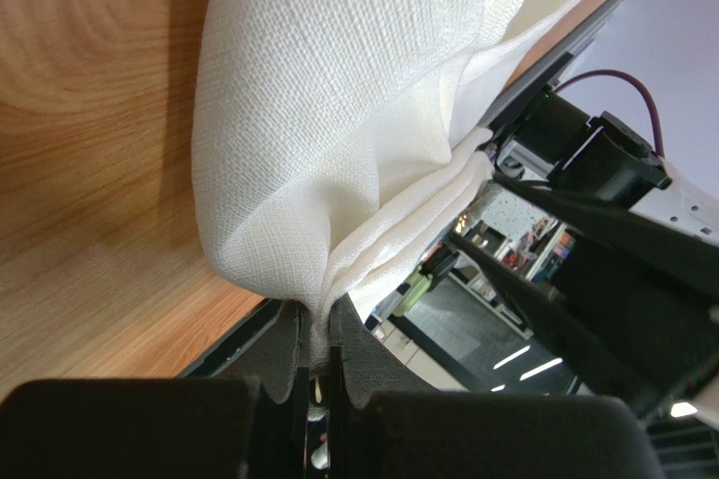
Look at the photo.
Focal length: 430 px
Input: How much lateral travel brings the tool tip in line with the cloth near (347, 87)? (in cm)
Output: Right: 0.6 centimetres
Input: What is the distance between the camera and the cloth near (347, 87)?
Options: 13.8 centimetres | 9.1 centimetres | 21.1 centimetres
Output: 9.1 centimetres
